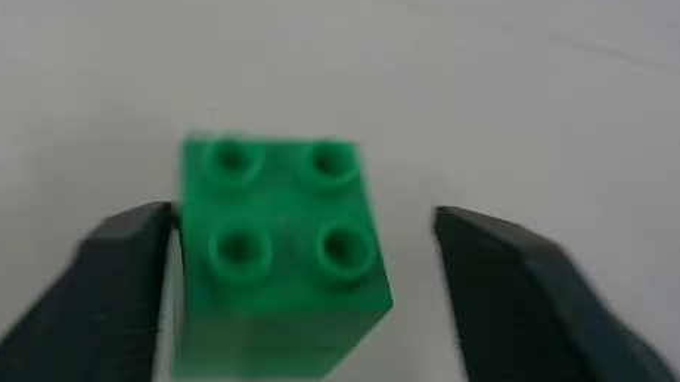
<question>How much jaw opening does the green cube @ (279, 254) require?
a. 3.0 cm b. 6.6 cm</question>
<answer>a</answer>
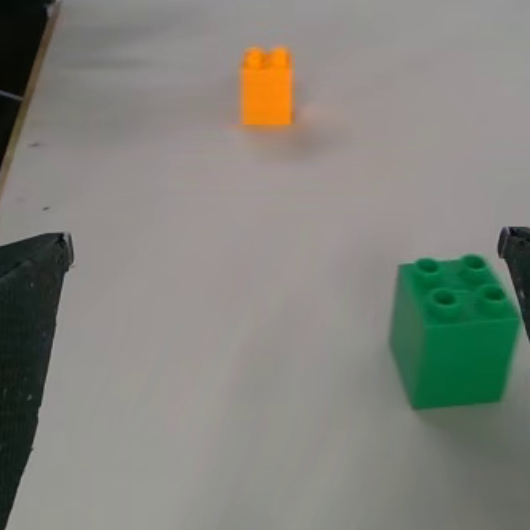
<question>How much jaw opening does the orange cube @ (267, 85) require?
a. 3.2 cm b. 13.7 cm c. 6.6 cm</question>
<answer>a</answer>
